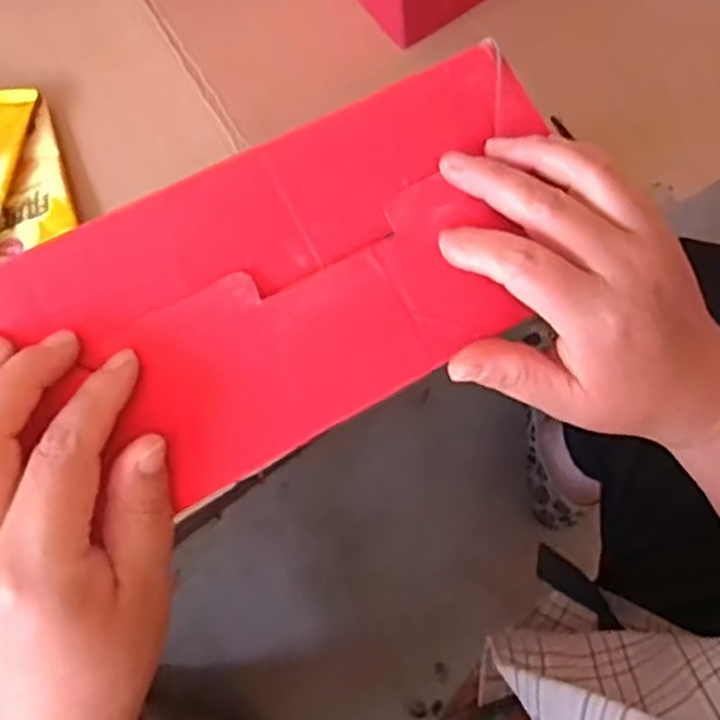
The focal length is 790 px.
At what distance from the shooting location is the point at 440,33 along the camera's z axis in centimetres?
63.3

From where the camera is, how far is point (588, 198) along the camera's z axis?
31.7 centimetres

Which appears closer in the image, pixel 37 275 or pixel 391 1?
pixel 37 275

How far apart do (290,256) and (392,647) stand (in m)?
0.750

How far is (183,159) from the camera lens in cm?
60.3

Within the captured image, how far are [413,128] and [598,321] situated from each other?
0.119 metres

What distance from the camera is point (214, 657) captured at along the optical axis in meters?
0.989

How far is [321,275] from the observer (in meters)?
0.336

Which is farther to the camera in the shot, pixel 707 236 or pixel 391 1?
pixel 707 236

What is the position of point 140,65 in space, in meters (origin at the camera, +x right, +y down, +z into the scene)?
(-0.173, -0.237, 0.625)

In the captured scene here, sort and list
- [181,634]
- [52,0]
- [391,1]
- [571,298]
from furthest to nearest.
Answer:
[181,634] → [52,0] → [391,1] → [571,298]

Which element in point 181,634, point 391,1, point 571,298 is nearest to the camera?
point 571,298

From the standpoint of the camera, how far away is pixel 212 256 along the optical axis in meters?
0.334

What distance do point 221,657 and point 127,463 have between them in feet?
2.456

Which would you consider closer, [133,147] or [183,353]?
[183,353]

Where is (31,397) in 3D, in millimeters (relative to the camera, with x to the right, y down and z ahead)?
(-116, 10, 307)

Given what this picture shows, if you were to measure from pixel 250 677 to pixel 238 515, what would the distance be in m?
0.178

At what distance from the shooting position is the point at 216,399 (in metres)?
0.337

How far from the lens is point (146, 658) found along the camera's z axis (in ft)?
1.048

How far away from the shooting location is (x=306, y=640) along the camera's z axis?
997 millimetres

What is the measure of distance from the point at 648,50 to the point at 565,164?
0.369 metres

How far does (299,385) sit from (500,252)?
10.1 centimetres

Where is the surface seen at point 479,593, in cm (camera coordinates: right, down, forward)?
(15.1, 27.6, 99.5)
